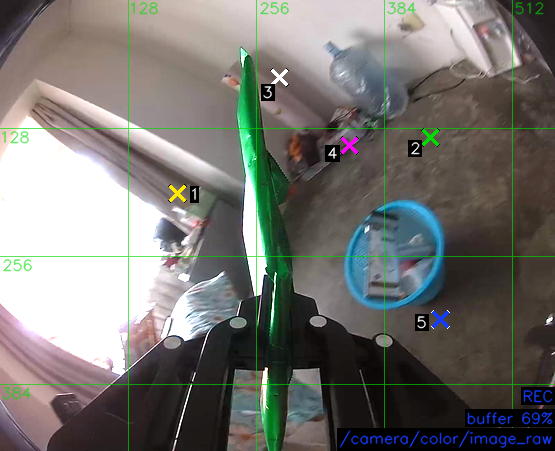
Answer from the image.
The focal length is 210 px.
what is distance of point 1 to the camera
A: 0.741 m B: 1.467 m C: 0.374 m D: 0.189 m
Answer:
B
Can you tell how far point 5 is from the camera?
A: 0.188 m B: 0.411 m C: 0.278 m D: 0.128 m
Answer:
B
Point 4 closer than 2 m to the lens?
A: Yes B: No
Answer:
A
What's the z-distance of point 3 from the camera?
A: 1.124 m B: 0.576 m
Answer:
A
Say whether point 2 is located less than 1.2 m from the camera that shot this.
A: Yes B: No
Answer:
A
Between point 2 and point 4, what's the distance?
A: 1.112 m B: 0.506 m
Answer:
B
